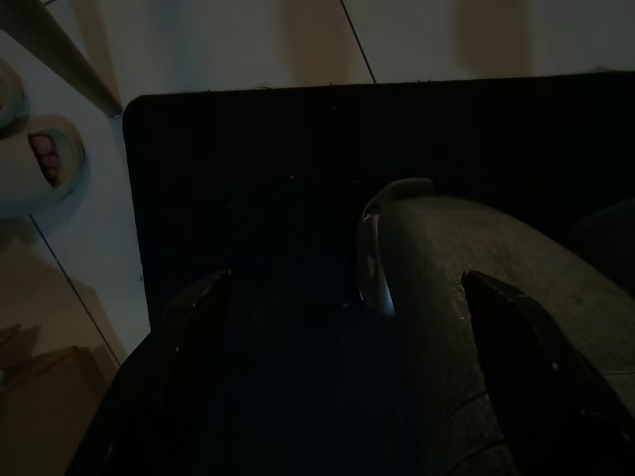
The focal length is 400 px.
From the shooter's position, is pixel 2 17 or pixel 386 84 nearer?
pixel 2 17

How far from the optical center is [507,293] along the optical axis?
0.090 meters

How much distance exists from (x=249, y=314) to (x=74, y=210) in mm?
311

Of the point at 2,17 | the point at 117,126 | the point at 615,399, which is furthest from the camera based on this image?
the point at 117,126

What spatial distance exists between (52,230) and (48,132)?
14.8cm

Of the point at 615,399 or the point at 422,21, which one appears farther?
the point at 422,21

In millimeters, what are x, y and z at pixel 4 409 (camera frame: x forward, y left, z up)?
(469, 378, -205)

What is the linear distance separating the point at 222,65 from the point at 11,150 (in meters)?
0.312

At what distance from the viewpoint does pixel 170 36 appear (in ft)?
1.892

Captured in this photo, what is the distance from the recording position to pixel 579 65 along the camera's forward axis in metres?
0.616

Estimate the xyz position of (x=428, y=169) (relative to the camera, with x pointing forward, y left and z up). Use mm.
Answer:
(621, -171, 109)

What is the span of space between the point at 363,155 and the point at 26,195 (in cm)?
49.0

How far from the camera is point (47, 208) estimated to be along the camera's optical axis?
595 millimetres

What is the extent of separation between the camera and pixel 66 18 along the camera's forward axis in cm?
54.8

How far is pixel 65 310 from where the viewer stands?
0.619 metres

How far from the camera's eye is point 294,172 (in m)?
0.607

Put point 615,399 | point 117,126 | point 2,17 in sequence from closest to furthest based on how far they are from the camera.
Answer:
point 615,399
point 2,17
point 117,126

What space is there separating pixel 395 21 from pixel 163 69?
354 mm

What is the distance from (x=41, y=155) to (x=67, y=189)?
5.7 centimetres

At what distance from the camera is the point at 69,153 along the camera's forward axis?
56.8cm

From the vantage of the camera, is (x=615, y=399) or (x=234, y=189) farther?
(x=234, y=189)

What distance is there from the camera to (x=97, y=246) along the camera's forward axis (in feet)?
2.000

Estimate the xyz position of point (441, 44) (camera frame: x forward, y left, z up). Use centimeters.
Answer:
(59.8, -18.5, 29.6)
